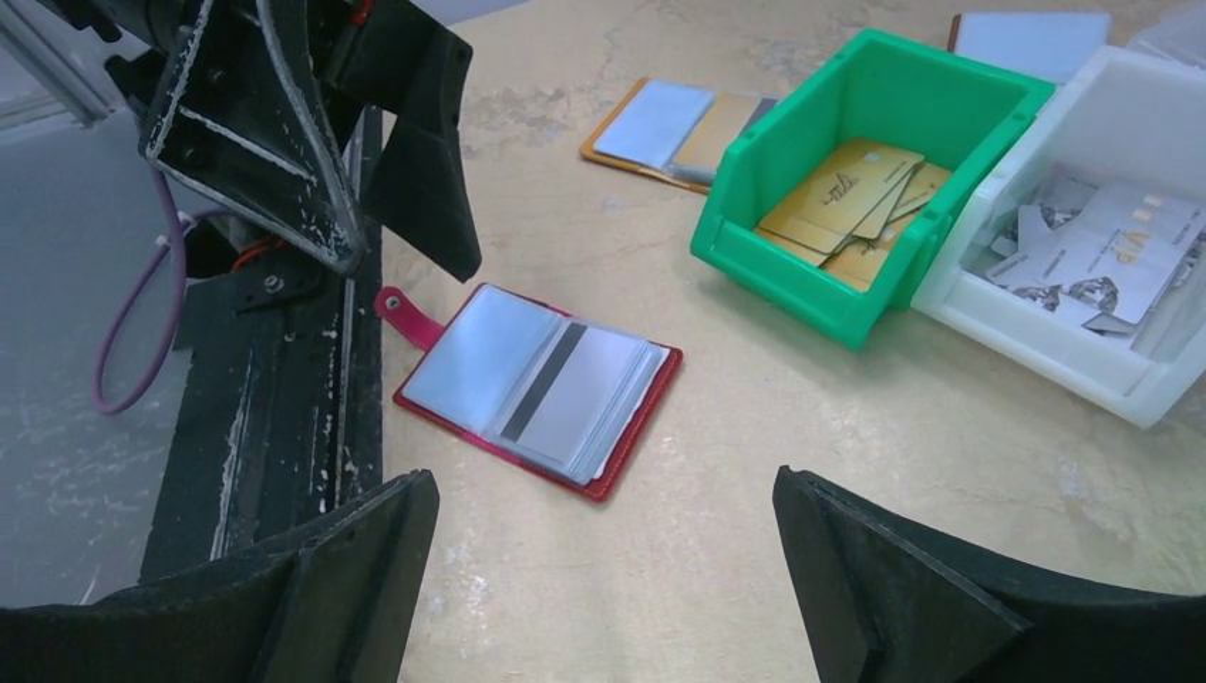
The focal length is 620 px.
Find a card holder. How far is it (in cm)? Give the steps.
Location: (534, 380)
Edge pixels: (477, 444), (542, 303)
Apparent span = √((542 - 477)² + (444 - 303)²) = 155 px
Actual span ≈ 10.1 cm
Distance = focal length × actual span / apparent span = 620 × 10.1 / 155 = 40.4 cm
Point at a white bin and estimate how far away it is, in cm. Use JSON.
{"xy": [1119, 127], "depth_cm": 35.5}
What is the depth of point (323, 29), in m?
0.257
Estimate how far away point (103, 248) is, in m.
0.534
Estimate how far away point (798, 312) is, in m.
0.346
